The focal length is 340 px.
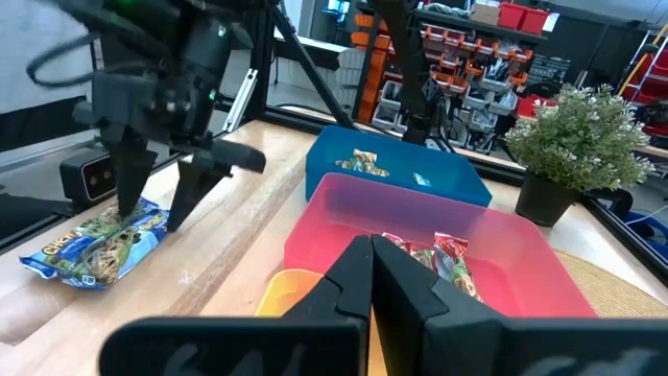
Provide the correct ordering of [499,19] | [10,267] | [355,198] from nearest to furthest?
[10,267], [355,198], [499,19]

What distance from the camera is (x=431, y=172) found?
0.586 m

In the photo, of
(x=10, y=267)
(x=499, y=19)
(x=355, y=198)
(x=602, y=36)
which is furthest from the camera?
(x=602, y=36)

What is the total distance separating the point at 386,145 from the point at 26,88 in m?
2.044

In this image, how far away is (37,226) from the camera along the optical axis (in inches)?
13.06

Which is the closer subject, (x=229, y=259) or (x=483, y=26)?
(x=229, y=259)

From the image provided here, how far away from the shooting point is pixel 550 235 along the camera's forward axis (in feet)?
1.750

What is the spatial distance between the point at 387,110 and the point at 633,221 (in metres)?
1.841

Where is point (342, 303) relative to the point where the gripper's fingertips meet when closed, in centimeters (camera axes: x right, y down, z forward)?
(-0.9, 0.3, -4.7)

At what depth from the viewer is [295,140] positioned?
0.692 m

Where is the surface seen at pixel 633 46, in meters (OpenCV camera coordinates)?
(2.911, -1.392, 3.284)

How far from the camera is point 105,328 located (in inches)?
9.67

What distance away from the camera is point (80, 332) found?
0.786 ft

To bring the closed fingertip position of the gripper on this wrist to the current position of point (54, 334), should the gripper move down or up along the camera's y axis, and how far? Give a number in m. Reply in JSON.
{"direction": "down", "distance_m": 0.084}

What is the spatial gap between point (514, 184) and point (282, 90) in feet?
10.383

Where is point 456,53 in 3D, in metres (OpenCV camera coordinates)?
(0.739, -0.824, 2.057)

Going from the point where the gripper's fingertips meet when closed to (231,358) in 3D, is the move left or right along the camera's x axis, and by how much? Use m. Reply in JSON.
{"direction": "left", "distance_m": 0.022}

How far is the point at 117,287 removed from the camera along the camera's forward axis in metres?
0.280

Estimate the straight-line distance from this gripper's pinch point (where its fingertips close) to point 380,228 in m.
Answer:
0.331

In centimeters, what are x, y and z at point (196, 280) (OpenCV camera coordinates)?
(-12.6, 8.3, 30.5)

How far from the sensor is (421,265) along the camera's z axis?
0.265ft

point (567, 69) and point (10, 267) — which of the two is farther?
point (567, 69)

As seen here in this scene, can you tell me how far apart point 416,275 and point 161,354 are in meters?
0.054

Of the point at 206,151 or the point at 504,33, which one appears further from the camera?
the point at 504,33

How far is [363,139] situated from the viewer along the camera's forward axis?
23.25 inches

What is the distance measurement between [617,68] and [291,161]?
4134 millimetres

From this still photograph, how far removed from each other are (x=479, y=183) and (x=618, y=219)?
0.330m
